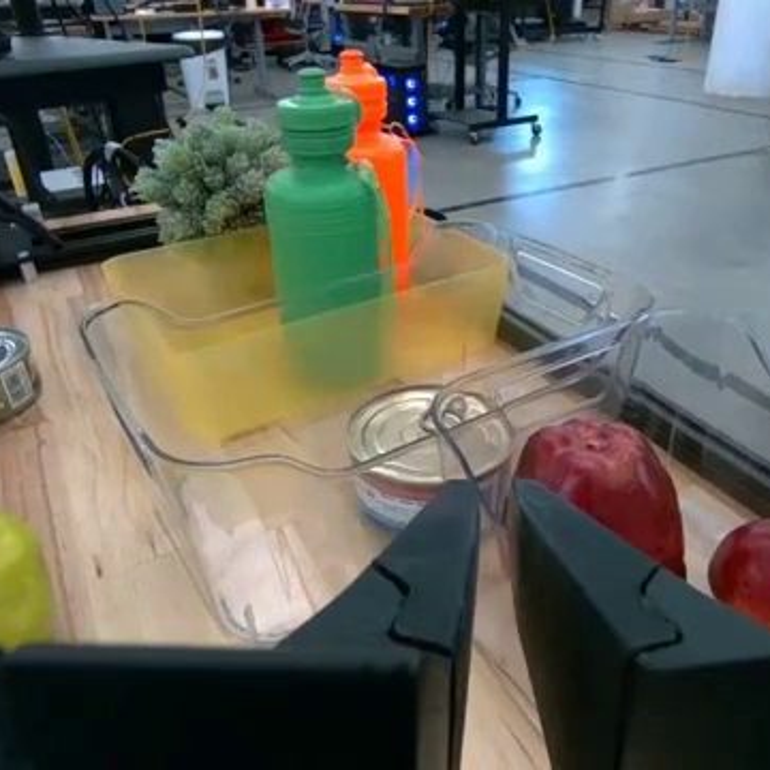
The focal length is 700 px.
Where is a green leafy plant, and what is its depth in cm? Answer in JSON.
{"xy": [219, 161], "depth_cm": 55.1}
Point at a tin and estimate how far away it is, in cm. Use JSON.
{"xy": [398, 482], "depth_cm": 32.8}
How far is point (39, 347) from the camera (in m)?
0.54
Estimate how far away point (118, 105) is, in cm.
110.0
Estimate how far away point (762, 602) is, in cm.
27.9
